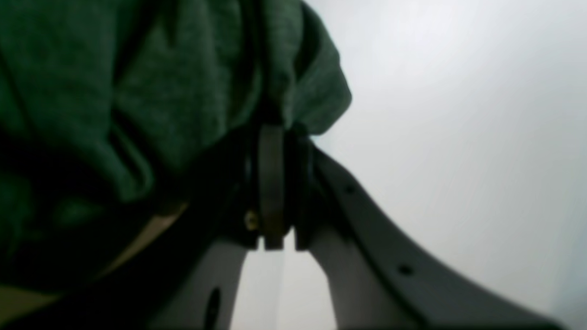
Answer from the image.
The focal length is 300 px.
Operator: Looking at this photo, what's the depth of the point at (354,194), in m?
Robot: 0.080 meters
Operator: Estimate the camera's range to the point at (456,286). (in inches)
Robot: 2.1 inches
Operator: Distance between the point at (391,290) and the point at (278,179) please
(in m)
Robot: 0.050 meters
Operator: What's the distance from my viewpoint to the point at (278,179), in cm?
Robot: 9.4 centimeters
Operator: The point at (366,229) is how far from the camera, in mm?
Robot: 68 millimeters
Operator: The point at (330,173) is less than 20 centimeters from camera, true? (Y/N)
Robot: Y
